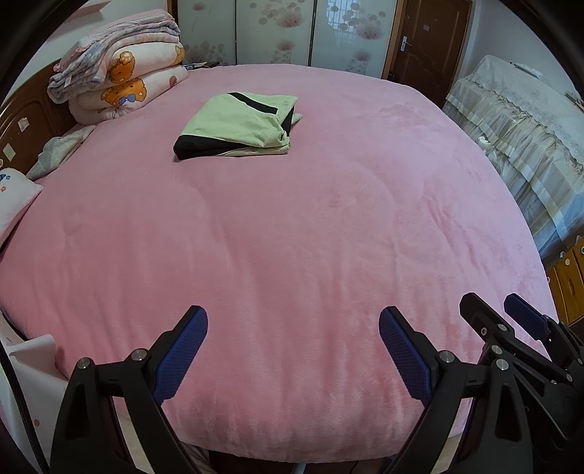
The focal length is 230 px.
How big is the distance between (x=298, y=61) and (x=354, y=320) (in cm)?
230.4

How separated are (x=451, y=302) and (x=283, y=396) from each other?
11.49 inches

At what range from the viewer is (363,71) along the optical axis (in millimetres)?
1588

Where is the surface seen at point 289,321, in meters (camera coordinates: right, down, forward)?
(0.000, 0.093, 0.272)

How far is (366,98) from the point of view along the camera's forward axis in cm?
78.7

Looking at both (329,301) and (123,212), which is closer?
(329,301)

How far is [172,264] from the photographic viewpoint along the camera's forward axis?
305mm

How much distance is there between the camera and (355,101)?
0.74 meters

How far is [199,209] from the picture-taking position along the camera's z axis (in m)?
0.37

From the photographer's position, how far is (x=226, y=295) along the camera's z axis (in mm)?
287

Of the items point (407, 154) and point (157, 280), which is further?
point (407, 154)

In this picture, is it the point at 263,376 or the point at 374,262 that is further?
the point at 374,262

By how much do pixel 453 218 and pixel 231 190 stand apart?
465mm

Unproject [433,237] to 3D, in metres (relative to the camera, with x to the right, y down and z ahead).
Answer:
(0.266, -0.018, 0.359)

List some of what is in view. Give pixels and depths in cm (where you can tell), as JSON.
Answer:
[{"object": "bed", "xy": [292, 237], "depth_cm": 34.3}, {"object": "pale lace cover", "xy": [518, 120]}, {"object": "folded garment", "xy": [239, 125], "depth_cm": 48.7}, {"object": "brown door", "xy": [430, 44]}, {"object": "white pillow", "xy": [15, 204]}]

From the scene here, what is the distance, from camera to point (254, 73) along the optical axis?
3.140 ft

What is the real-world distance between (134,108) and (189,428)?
1242 mm

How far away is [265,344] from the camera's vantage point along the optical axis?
255 millimetres
